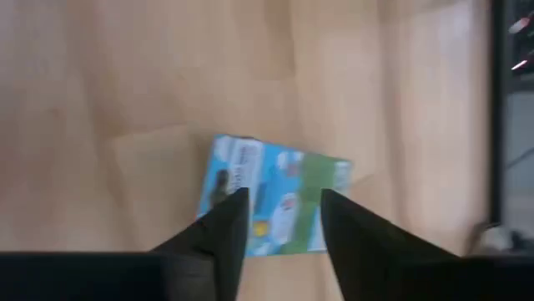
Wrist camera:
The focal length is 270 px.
how far is the box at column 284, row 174 in front of gripper along the direction its pointing
[cm]

6.0 centimeters

